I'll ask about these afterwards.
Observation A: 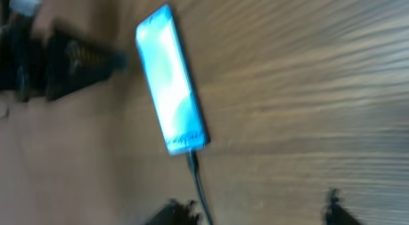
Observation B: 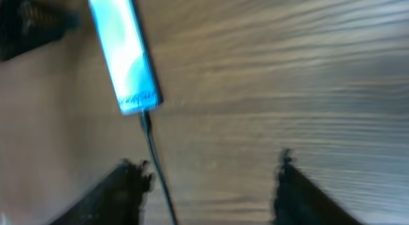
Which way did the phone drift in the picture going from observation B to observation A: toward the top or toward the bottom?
toward the bottom
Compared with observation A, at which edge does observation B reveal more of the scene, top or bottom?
bottom
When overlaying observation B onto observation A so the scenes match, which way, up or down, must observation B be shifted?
down
